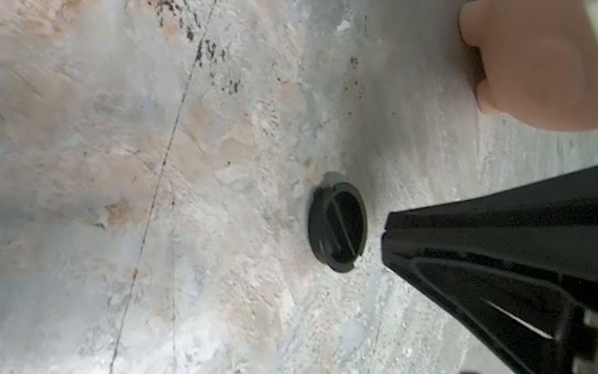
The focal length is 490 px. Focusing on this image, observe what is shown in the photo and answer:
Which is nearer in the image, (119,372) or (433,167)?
(119,372)

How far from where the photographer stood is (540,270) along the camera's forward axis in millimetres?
183

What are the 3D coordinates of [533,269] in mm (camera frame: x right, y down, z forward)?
(74, 23, 185)

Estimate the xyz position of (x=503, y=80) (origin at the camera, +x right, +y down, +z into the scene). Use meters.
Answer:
(0.120, -0.063, 0.321)

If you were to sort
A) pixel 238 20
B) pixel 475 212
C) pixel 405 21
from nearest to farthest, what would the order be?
1. pixel 238 20
2. pixel 475 212
3. pixel 405 21

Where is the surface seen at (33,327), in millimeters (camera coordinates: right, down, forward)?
(-69, 34, 122)

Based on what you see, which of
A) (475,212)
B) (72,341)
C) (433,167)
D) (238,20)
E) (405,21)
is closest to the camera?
(72,341)

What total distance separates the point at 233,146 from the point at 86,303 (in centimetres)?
7.1

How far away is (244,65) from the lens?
0.179 m

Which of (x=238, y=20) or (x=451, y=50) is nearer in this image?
(x=238, y=20)

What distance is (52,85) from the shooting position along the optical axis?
121 mm

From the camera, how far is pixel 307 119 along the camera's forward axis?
210 millimetres

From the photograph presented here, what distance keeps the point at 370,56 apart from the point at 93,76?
15.3 cm

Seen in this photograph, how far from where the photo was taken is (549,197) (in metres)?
0.193

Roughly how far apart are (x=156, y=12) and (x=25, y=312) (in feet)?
0.297

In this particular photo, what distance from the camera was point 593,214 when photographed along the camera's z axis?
0.611 ft

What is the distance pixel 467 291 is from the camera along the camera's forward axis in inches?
8.27

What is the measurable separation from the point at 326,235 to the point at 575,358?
3.44 inches

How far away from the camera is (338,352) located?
23.0 centimetres

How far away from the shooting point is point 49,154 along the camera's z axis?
0.122 metres

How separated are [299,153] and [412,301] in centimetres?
11.6

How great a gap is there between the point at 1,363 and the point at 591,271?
0.544ft

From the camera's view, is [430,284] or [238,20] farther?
[430,284]
